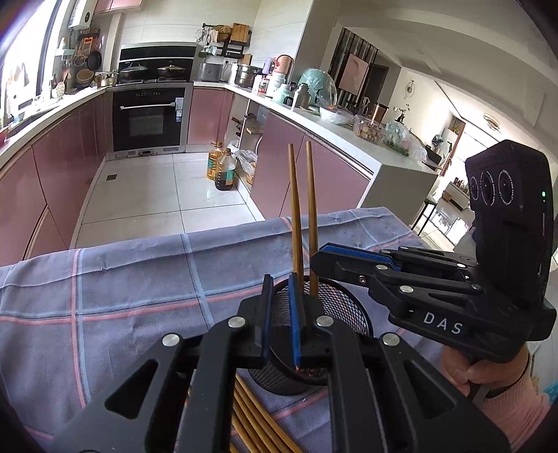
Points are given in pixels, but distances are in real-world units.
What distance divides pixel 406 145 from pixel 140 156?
2374mm

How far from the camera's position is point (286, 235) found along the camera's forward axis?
1.106ft

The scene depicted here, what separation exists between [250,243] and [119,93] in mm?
2184

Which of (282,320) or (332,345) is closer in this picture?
(332,345)

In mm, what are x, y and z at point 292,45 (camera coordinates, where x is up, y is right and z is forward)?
(1493, 97, 1309)

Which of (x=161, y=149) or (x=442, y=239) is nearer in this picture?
(x=161, y=149)

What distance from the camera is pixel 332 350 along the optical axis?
64mm

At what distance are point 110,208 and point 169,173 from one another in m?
0.68

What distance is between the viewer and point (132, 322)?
0.570 ft

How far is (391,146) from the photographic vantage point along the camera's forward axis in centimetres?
95.8

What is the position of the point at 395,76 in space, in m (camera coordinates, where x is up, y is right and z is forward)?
(3.162, 2.433, 3.234)

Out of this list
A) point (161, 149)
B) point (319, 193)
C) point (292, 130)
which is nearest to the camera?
point (319, 193)

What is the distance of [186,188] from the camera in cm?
164.9

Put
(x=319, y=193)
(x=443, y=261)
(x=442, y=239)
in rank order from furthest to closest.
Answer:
(x=442, y=239), (x=319, y=193), (x=443, y=261)

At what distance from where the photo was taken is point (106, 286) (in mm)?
189

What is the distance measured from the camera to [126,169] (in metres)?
1.64

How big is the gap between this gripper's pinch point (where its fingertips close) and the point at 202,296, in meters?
0.14

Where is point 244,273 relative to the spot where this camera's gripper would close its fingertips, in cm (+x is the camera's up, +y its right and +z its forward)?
(-2.8, -4.6, 14.3)

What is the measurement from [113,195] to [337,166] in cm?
166.5

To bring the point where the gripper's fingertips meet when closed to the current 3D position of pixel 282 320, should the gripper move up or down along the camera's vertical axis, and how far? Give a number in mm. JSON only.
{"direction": "down", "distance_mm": 39}

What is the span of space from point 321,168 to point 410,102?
4.78 m

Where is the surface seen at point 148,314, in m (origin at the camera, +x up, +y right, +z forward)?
(-0.098, -0.145, 0.189)

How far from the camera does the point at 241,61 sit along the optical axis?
2040 mm

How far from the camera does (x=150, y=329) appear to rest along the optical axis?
178mm

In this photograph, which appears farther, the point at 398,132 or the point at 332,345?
the point at 398,132

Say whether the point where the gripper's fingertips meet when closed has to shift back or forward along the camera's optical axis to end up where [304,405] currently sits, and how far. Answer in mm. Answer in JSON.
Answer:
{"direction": "forward", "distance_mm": 29}

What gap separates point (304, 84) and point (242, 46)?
5.571 ft
